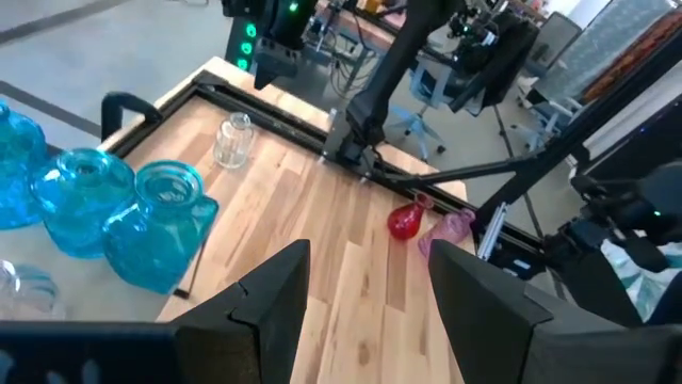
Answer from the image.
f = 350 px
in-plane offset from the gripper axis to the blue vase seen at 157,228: left 14.8 centimetres and down 5.5 centimetres
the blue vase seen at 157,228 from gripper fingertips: 20.7 centimetres
